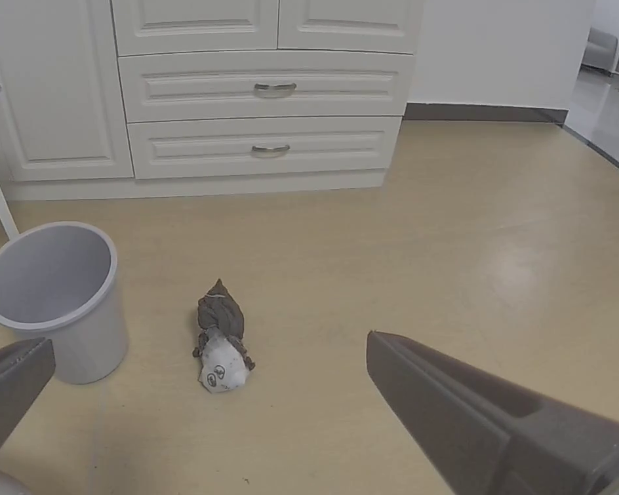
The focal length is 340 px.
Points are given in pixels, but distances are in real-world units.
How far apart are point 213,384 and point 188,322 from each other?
0.551 ft

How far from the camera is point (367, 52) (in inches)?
31.98

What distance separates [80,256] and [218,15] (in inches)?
24.22

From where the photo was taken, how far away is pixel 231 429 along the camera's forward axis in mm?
558

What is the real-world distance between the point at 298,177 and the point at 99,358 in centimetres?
74.6

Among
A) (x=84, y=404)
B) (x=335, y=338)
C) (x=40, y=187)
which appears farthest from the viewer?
(x=40, y=187)

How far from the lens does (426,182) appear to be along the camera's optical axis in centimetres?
124.0

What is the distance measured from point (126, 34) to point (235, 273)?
63.0cm

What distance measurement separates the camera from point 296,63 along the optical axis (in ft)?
2.560

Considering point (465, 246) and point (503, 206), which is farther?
point (503, 206)

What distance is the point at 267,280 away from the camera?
2.666ft

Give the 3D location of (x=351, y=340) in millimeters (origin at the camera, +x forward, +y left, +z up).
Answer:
(732, -91, -192)

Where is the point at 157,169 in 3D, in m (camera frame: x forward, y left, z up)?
(0.878, 0.424, 0.214)

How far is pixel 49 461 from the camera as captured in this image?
422 mm

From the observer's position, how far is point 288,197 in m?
1.059

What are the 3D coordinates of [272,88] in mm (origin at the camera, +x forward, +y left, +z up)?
(808, 80, 400)

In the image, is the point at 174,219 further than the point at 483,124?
No

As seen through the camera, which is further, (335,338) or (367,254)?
(367,254)

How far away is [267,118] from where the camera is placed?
2.838 feet

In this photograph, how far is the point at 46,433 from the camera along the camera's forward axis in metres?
0.451

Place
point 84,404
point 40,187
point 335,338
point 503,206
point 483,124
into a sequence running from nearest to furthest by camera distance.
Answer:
point 84,404
point 335,338
point 40,187
point 503,206
point 483,124

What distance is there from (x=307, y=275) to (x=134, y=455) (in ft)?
1.733

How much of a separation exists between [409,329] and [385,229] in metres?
0.330
